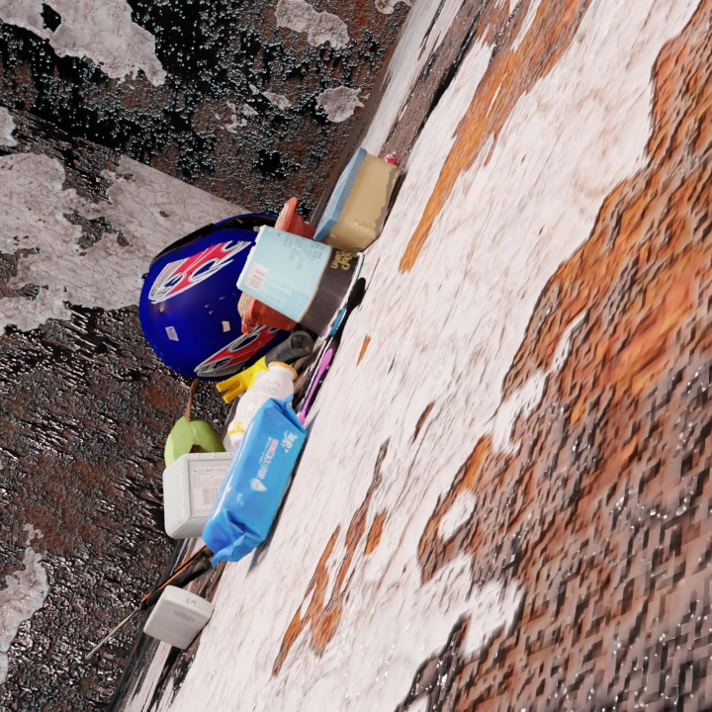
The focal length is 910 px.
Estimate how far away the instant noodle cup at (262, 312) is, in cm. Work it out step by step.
Endpoints: (292, 197), (265, 327)
Physical size ≈ 17.2 cm
Size in the image = √((292 - 265)² + (327 - 197)²) = 133 px
Distance = focal length · physical size / size in the image = 910 · 17.2 / 133 = 117.7 cm
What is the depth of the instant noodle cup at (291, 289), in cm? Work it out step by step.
Endpoints: (246, 257), (348, 299)
Physical size ≈ 12.6 cm
Size in the image = √((348 - 246)² + (299 - 257)²) = 110 px
Distance = focal length · physical size / size in the image = 910 · 12.6 / 110 = 104.2 cm
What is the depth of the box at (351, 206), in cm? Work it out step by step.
Endpoints: (383, 158), (339, 249)
Physical size ≈ 11.4 cm
Size in the image = √((383 - 339)² + (249 - 158)²) = 101 px
Distance = focal length · physical size / size in the image = 910 · 11.4 / 101 = 102.7 cm
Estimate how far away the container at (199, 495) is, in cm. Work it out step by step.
Endpoints: (212, 452), (176, 539)
Physical size ≈ 10.9 cm
Size in the image = √((212 - 176)² + (539 - 452)²) = 94 px
Distance = focal length · physical size / size in the image = 910 · 10.9 / 94 = 105.5 cm
